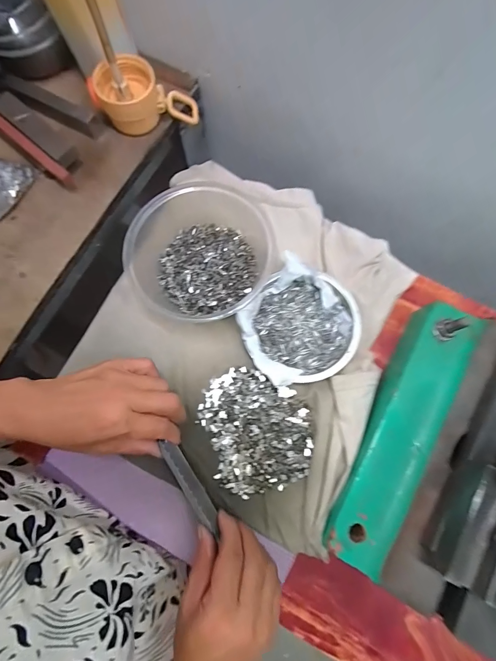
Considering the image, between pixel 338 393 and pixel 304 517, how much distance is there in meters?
0.12

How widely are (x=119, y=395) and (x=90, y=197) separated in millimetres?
241

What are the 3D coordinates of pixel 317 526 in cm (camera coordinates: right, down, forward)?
(6.3, 17.9, 30.1)

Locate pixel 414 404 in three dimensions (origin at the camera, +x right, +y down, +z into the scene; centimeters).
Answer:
(15.4, 6.8, 30.4)

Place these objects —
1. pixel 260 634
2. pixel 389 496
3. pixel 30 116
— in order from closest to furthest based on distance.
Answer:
pixel 260 634, pixel 389 496, pixel 30 116

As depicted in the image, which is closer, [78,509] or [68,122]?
[78,509]

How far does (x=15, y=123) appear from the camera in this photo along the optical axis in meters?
0.36

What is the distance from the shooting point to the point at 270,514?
12.73 inches

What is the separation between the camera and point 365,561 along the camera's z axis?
276 millimetres

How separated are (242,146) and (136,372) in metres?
0.41

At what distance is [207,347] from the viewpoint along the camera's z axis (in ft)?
1.20

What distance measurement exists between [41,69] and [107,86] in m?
0.09

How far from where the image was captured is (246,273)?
356 millimetres

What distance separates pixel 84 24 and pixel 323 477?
486 millimetres

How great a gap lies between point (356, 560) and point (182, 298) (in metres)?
0.30

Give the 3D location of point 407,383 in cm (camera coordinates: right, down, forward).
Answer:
(15.1, 5.0, 31.3)

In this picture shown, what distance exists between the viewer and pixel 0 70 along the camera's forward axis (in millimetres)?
361

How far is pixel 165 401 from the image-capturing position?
0.889 feet

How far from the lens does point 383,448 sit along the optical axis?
0.977 feet

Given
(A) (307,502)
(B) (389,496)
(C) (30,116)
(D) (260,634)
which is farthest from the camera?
(C) (30,116)

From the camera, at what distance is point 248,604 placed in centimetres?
24.6

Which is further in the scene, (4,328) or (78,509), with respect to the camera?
(4,328)

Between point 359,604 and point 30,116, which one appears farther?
point 30,116
